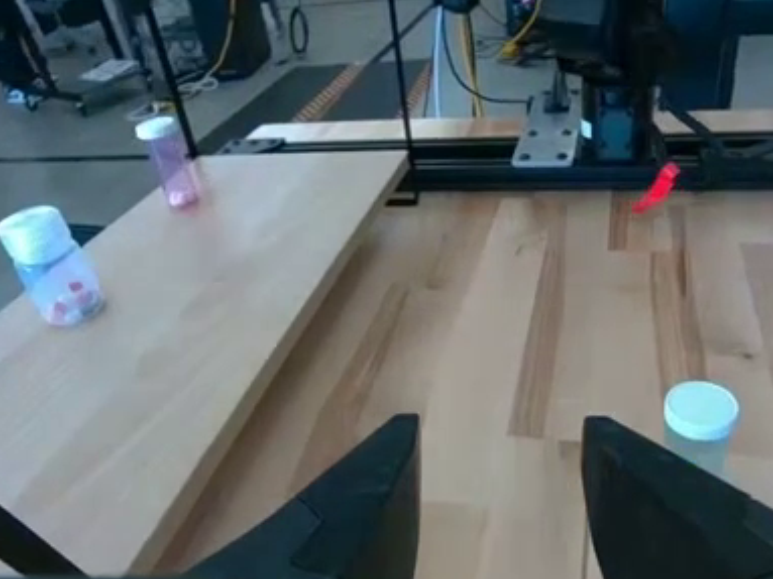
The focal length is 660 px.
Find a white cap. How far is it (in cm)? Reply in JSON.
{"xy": [701, 406], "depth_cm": 24.4}
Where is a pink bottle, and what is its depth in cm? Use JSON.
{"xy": [158, 132], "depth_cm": 45.6}
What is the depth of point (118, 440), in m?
0.29
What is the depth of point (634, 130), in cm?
51.0
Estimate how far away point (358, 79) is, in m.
3.51
